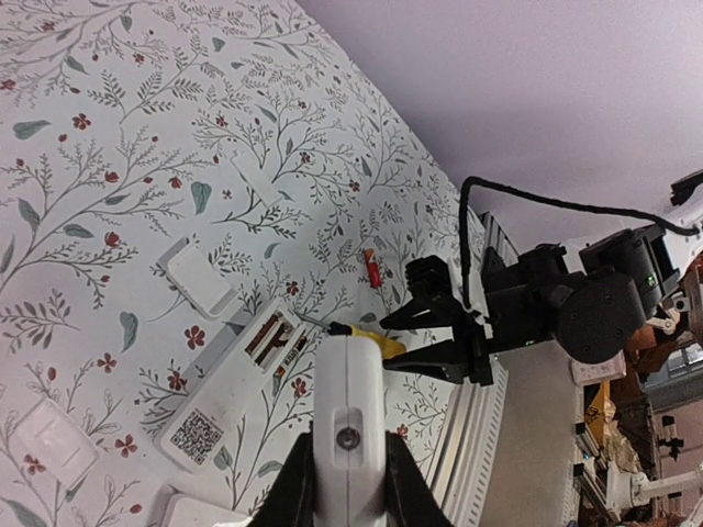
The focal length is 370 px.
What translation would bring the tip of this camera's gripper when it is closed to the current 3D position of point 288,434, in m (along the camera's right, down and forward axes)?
(-0.047, 0.086, 0.176)

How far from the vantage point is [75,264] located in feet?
0.680

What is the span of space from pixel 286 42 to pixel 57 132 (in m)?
0.370

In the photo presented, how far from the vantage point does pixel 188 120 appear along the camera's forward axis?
31.7 centimetres

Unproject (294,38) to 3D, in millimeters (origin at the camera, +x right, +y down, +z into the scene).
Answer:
(-82, -340, 510)

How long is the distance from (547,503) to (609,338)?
51.2 centimetres

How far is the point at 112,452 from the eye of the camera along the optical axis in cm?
17.9

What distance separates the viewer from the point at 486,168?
0.692 m

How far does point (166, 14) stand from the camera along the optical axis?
13.57 inches

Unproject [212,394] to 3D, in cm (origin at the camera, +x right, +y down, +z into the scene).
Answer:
(-8.8, 8.9, 22.3)

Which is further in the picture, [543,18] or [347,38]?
[347,38]

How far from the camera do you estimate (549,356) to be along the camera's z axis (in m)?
0.722

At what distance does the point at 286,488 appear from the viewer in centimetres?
6.4

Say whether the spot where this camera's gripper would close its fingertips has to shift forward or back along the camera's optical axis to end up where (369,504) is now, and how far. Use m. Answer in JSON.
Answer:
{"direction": "back", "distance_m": 0.029}

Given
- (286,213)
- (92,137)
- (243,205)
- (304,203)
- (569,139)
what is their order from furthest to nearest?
1. (569,139)
2. (304,203)
3. (286,213)
4. (243,205)
5. (92,137)

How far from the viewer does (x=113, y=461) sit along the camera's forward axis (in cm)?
17.7

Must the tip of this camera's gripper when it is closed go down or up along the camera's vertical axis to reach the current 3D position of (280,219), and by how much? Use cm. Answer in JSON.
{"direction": "up", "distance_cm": 8.9}

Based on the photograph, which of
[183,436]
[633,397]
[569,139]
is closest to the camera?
[183,436]

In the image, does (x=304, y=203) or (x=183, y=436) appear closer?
(x=183, y=436)

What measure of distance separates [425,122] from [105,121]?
1.849 ft

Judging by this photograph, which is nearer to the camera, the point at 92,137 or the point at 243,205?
the point at 92,137

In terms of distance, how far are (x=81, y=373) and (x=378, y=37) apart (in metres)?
0.668

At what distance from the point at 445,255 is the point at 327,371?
48.5cm

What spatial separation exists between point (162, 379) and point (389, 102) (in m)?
0.619

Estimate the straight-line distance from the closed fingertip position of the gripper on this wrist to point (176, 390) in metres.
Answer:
0.181

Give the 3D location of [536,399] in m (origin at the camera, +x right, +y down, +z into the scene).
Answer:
(0.349, 0.261, 0.602)

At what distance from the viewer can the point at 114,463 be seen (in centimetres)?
17.7
